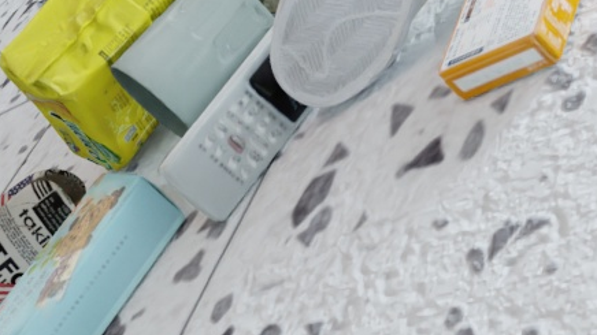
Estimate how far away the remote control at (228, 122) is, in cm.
87.1
